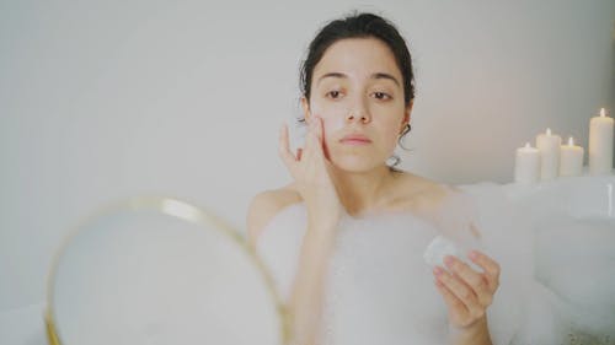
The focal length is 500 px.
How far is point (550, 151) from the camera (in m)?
1.675
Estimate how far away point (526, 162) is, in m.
1.622
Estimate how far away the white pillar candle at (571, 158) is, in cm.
169.7
